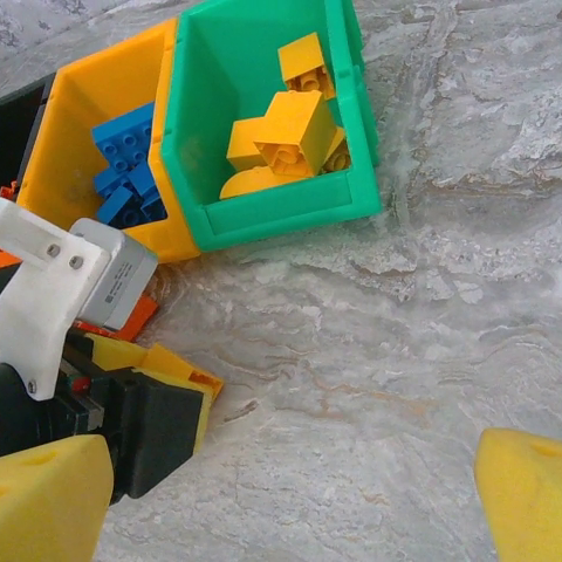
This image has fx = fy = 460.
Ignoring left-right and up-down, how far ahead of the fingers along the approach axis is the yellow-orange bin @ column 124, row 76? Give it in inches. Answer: About 13.4 in.
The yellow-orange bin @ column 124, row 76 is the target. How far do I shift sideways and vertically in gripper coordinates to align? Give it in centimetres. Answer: Left: 13.5 cm, up: 6.5 cm.
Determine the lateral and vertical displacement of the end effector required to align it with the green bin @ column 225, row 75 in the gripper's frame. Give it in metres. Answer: Left: 0.051 m, up: 0.066 m.
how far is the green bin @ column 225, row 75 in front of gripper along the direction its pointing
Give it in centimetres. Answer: About 33.8 cm.
